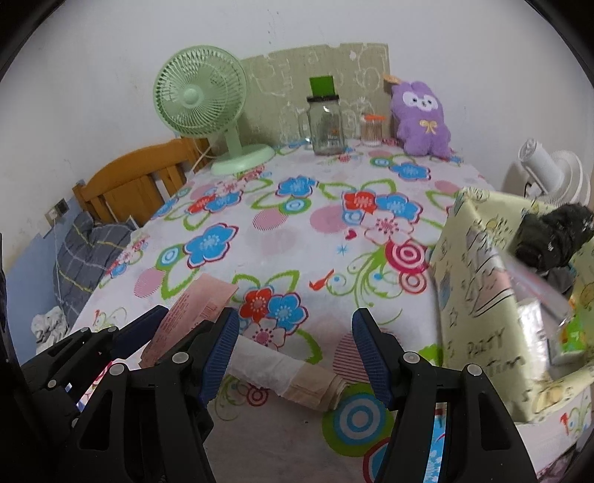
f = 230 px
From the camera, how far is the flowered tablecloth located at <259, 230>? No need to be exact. It's roughly 31 cm from the lens.
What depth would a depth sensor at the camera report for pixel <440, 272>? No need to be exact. 17 cm, roughly.
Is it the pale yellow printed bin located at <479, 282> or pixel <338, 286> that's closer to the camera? The pale yellow printed bin located at <479, 282> is nearer.
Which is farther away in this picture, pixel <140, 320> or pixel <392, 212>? Pixel <392, 212>, it's more distant.
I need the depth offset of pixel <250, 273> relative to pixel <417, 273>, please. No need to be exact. 4 cm, approximately.
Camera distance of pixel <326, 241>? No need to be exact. I'd estimate 27 cm.
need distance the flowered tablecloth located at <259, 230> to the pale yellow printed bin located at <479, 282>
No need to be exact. ~27 cm
